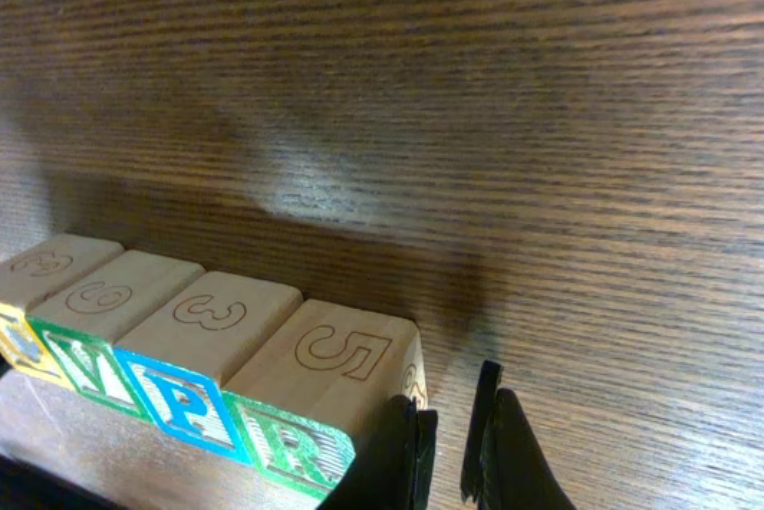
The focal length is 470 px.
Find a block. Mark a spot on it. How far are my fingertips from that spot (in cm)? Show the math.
Where the fingertips would meet: pixel (419, 421), depth ~ 9.5 cm
Block: pixel (17, 285), depth ~ 11.6 cm
Ahead = object depth - fingertip depth = 11.6 - 9.5 = 2.1 cm
Right of the fingertips ~ -10.1 cm
Down from the fingertips ~ -2.6 cm
Straight-line distance = sqrt(ahead**2 + right**2 + down**2) = sqrt(2.1**2 + (-10.1)**2 + (-2.6)**2) = 10.6 cm
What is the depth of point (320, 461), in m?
0.089
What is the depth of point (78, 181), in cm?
12.4
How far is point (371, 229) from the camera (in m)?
0.094
